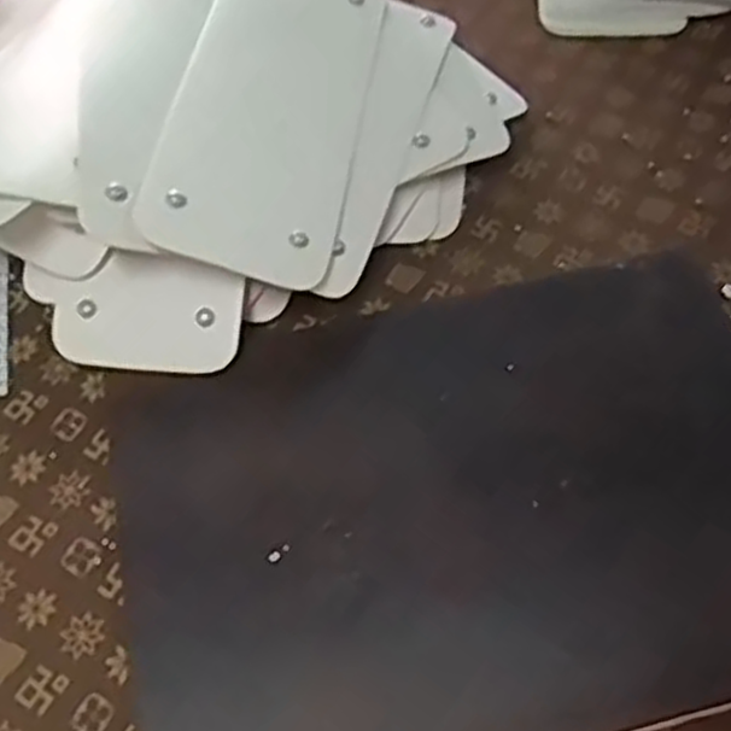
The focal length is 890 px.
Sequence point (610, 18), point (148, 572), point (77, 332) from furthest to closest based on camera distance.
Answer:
1. point (610, 18)
2. point (77, 332)
3. point (148, 572)

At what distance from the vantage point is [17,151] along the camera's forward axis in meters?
0.571

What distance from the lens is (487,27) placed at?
2.418 ft

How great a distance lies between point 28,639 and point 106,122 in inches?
12.29

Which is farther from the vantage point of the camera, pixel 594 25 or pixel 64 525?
pixel 594 25

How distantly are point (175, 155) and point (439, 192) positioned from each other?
0.185m

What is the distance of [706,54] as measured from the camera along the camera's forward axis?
70.9 centimetres

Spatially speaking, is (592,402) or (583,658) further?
(592,402)

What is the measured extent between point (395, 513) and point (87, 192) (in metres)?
0.265

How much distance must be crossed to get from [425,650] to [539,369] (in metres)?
0.186

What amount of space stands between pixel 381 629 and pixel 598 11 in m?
0.543

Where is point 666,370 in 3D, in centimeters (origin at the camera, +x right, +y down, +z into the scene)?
(18.5, 0.4, 54.0)

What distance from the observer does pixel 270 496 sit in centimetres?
52.0

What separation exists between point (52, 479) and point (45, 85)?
249mm

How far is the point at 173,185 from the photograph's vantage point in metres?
0.564

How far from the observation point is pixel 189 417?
0.557 meters

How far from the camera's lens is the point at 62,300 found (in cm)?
58.4

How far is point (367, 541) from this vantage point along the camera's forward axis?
0.497 meters

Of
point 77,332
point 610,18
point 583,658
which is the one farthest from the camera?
point 610,18

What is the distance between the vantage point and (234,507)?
1.706ft

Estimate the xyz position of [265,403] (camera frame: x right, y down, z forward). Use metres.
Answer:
(-0.061, 0.025, 0.556)

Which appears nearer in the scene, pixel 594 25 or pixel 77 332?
pixel 77 332

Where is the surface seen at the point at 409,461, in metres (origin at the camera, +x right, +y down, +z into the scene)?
(0.026, 0.058, 0.524)
